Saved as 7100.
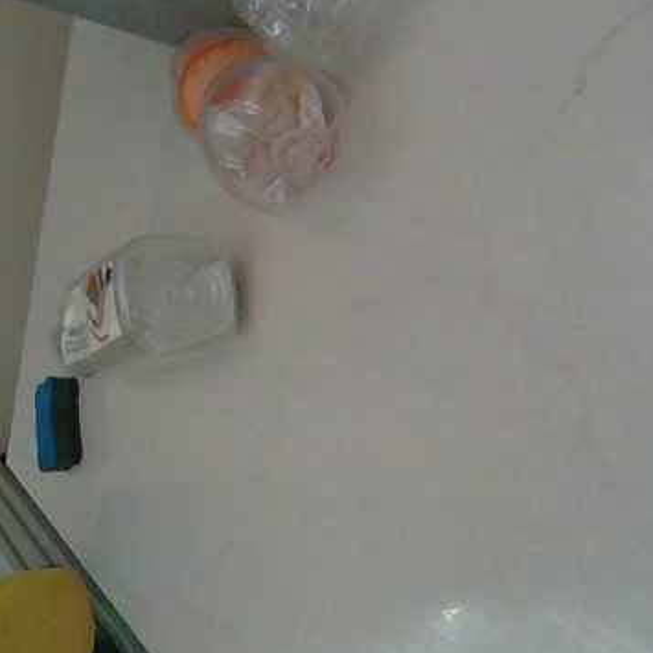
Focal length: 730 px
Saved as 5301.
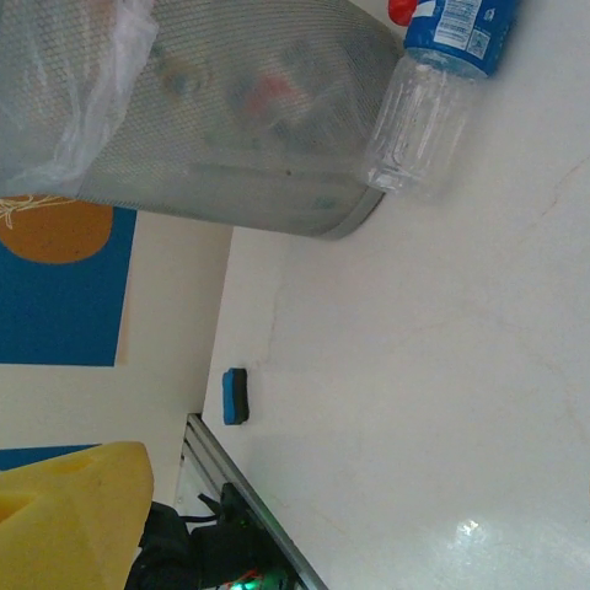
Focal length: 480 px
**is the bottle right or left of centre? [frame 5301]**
right

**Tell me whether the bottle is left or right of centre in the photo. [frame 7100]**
left

